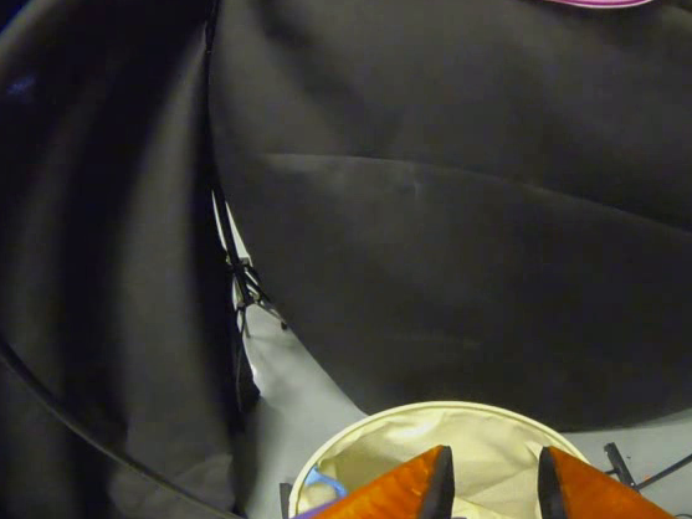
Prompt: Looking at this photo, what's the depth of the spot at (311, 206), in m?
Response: About 0.450 meters

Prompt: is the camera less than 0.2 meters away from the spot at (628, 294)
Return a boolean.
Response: False

